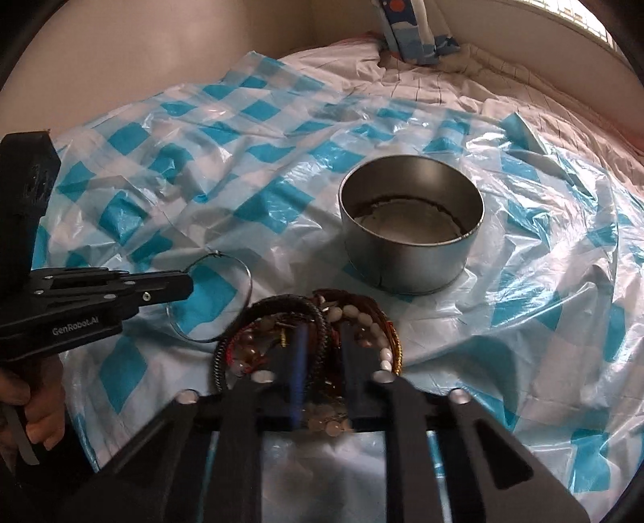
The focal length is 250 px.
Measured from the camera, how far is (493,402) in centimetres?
9.9

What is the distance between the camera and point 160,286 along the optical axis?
0.130 meters

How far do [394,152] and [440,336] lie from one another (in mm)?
224

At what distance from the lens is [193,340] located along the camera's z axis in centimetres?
14.8

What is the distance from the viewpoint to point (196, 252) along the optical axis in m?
0.201

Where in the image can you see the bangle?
(241, 274)

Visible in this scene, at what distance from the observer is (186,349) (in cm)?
14.4

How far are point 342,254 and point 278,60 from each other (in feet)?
1.908

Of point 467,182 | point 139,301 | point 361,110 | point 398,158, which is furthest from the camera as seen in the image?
point 361,110

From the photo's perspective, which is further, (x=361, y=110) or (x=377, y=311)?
(x=361, y=110)

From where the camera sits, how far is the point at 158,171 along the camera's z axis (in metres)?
0.255

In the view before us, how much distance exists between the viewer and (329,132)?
315 mm

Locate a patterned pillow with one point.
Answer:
(414, 31)

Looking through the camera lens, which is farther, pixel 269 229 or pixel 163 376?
pixel 269 229

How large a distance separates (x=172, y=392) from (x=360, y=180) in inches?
7.76

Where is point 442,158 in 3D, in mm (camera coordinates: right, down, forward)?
(140, -132, 247)

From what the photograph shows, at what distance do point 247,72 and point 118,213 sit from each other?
448 millimetres

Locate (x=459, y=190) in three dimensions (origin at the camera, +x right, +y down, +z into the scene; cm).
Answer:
(10.1, -6.0, 15.7)

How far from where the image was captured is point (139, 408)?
11.5 centimetres
